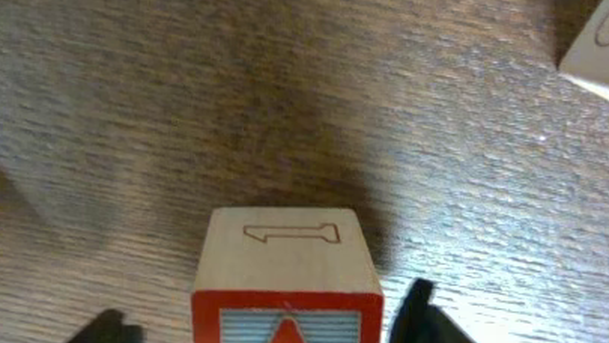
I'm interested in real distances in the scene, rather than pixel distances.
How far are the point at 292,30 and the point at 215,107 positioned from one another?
2.1 centimetres

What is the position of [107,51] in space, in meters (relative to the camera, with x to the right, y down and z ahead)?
(-0.038, -0.023, 0.090)

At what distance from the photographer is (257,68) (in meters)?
0.094

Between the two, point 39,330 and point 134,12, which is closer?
point 134,12

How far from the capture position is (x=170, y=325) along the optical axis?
0.375 ft

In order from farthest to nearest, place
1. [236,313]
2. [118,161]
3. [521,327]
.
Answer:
[521,327], [118,161], [236,313]

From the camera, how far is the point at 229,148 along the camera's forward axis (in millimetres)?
99

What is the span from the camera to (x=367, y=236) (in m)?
0.108

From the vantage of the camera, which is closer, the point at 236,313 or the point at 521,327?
the point at 236,313

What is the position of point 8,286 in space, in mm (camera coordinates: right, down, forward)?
(-70, 27, 108)

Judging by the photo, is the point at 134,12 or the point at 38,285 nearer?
the point at 134,12

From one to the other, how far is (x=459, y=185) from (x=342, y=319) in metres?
0.043

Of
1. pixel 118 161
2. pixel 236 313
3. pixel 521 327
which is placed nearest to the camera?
pixel 236 313

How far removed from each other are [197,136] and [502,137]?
6.1 cm

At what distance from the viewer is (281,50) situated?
9.3 centimetres

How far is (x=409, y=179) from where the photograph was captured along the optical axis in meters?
0.104

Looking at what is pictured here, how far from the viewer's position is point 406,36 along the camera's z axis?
9.4 centimetres

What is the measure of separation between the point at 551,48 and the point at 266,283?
0.068m

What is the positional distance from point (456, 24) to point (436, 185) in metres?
0.032

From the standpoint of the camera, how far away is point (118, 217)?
103 mm

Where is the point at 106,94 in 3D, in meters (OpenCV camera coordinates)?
(-0.040, -0.016, 0.093)

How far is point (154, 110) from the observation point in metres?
0.095

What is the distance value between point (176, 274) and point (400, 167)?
5.5 centimetres
